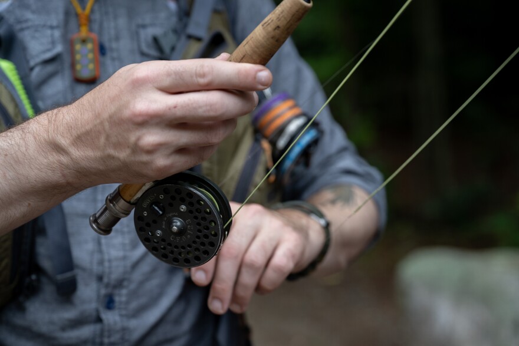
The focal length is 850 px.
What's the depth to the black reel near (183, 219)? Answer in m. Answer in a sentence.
The camera is separated from the black reel near (183, 219) by 0.676 meters.
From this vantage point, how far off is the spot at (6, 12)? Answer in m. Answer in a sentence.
The distance from the camera to the spot at (6, 12) is 0.841 meters.
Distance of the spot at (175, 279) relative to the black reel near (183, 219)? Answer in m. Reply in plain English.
Straight-line distance, the black reel near (183, 219) to the spot at (175, 279): 0.208 meters.
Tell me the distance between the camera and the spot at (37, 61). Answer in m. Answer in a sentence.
Relative to the camera, the spot at (37, 61) sits at a depth of 0.842 meters.
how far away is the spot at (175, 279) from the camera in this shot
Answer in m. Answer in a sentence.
The picture puts the spot at (175, 279) at a depth of 0.869 meters.
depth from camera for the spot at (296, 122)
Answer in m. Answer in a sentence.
In camera coordinates, the spot at (296, 122) has a depth of 0.886 meters.
